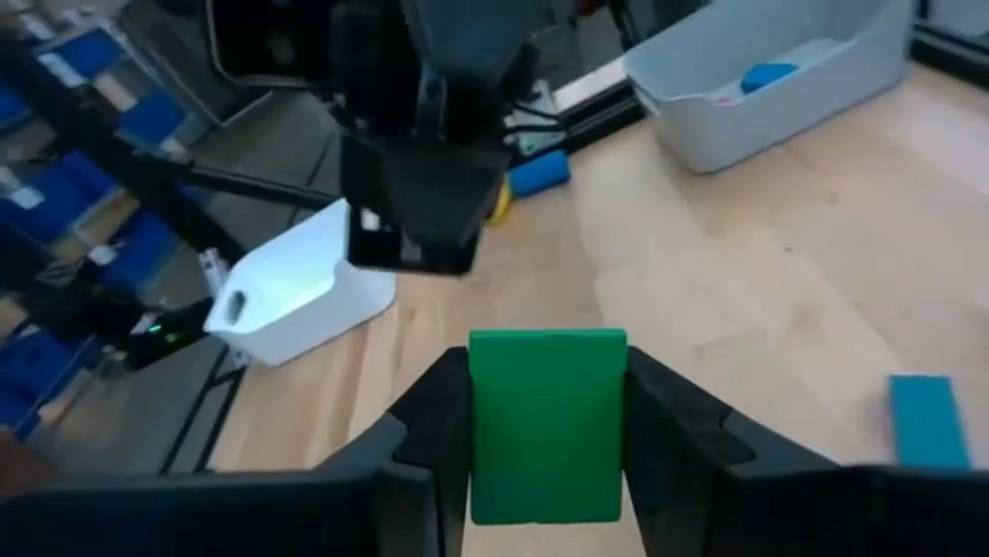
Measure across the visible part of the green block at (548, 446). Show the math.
Actual size: about 3.6 cm
Opposite edges: (548, 328), (548, 523)
Size in the image = 523 - 328 = 195 px
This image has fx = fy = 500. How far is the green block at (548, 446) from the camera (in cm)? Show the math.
Depth = focal length * actual size / size in the image = 500 * 3.6 / 195 = 9.2 cm
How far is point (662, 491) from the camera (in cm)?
7.8
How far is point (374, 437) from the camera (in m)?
0.067
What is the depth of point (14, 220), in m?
2.850
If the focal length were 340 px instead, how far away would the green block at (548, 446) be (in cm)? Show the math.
Depth = focal length * actual size / size in the image = 340 * 3.6 / 195 = 6.3 cm
